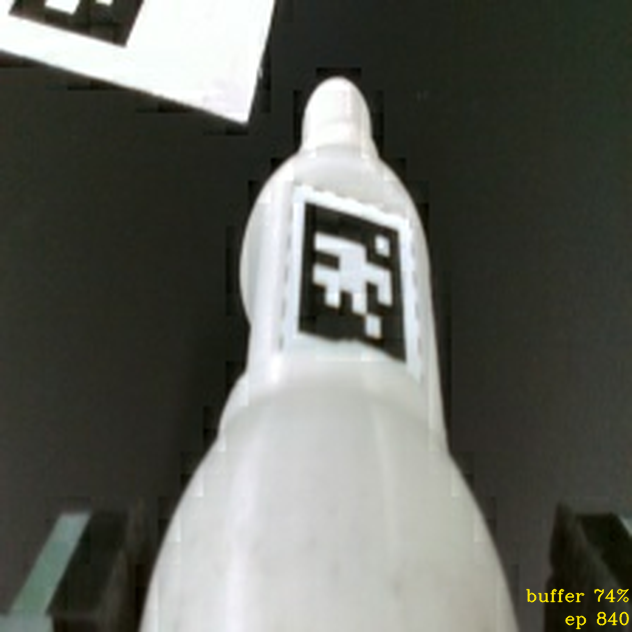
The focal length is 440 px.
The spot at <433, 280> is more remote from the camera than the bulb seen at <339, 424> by 3in.
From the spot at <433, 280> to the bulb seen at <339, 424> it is 3in.
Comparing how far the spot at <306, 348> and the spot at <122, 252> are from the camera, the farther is the spot at <122, 252>.
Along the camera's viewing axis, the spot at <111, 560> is 3in out.
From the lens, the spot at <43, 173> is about 6in away.
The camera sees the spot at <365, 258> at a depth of 3in.
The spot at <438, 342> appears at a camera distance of 5in.
